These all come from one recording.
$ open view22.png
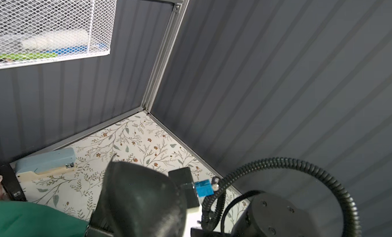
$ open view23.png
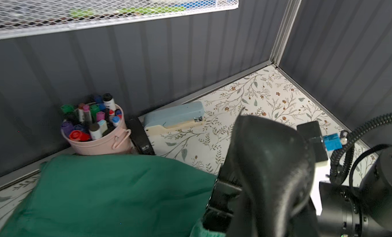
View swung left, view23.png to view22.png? no
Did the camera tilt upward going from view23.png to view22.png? yes
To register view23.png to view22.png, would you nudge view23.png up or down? down
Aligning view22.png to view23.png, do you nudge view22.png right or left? right
